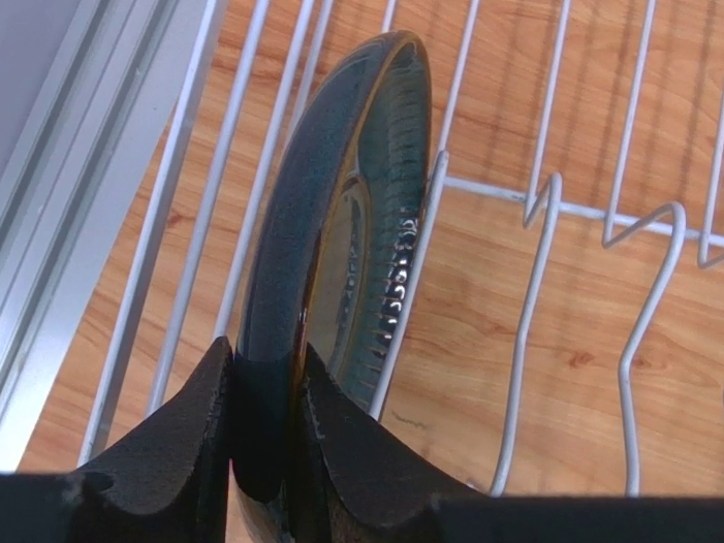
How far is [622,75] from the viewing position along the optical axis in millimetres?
275

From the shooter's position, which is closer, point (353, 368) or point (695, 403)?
point (353, 368)

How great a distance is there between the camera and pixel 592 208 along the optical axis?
265 millimetres

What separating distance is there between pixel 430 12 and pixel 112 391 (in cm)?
19.1

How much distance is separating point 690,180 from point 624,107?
0.120ft

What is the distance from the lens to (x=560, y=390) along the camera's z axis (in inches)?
9.97

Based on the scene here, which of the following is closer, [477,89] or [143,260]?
[143,260]

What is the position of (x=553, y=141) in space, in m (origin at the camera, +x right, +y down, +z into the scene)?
(0.071, -0.049, 0.268)

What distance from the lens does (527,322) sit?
0.255m

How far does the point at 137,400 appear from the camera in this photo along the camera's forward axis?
0.237m

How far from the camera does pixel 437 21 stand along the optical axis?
0.890 ft

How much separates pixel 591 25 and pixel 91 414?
24.4 centimetres

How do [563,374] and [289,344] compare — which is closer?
[289,344]

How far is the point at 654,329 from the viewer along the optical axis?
26.0cm

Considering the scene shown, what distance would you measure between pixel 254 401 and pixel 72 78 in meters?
0.226

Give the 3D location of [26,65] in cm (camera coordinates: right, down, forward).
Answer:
(-14.3, -8.8, 26.8)

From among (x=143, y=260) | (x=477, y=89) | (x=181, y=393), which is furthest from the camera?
(x=477, y=89)

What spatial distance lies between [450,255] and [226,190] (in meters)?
0.088

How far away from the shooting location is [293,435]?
0.369ft

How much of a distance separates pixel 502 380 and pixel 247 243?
10.6 centimetres

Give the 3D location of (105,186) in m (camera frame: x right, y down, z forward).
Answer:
(-0.106, -0.035, 0.266)

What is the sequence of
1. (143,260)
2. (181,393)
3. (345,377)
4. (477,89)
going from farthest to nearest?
1. (477,89)
2. (143,260)
3. (345,377)
4. (181,393)

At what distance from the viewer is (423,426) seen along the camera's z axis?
0.807 feet
